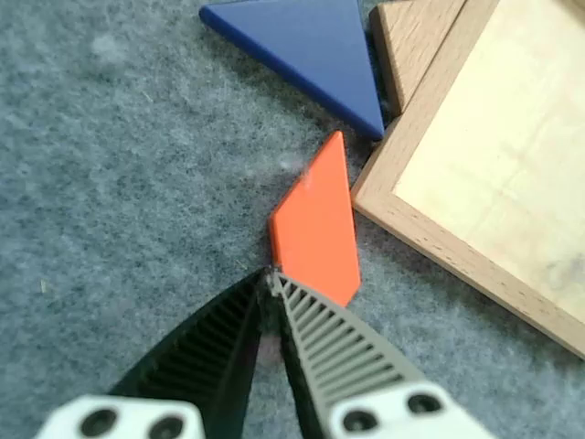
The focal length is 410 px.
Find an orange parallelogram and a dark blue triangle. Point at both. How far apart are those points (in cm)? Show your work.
Orange parallelogram: pixel (315, 229), depth ≈ 12.1 cm
Dark blue triangle: pixel (306, 54), depth ≈ 11.9 cm
Offset across the image ≈ 5.0 cm
Depth offset = 12.1 − 11.9 = 0.2 cm
Distance = √(offset across the image² + depth offset²) = √(5.0² + 0.2²) = 5.0 cm
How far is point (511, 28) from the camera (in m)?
0.137
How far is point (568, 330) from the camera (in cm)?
14.3
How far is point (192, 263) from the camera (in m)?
0.122
